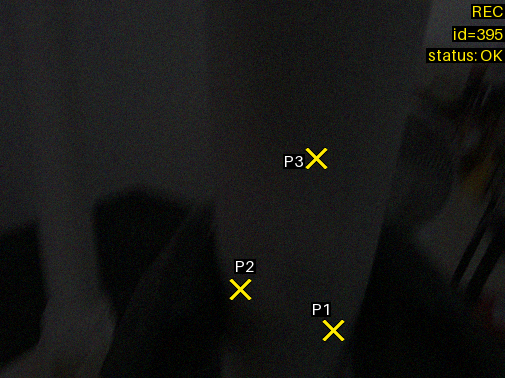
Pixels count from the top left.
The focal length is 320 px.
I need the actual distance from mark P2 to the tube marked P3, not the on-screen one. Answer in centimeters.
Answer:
They're about 2.9 centimetres apart.
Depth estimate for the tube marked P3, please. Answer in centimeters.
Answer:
Around 5.1 centimetres.
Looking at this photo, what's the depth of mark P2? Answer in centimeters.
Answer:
Around 6.1 centimetres.
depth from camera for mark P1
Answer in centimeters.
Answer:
The depth is 6.3 centimetres.
